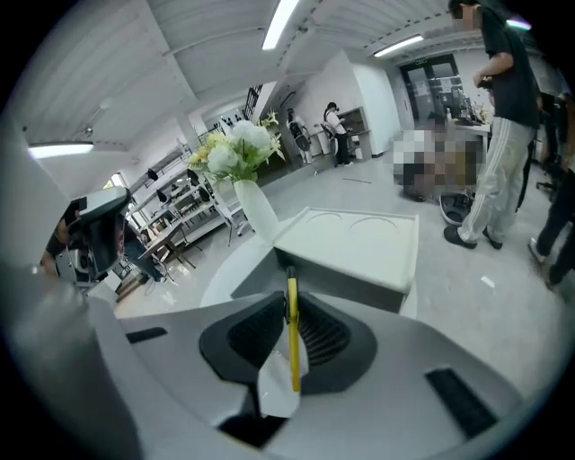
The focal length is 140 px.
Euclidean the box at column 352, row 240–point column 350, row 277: 0.2 feet
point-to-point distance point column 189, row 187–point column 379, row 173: 11.5 feet
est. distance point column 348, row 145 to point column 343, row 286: 11.3 feet
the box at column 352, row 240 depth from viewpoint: 0.7 feet
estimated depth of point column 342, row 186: 7.0 feet
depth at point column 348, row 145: 9.0 feet
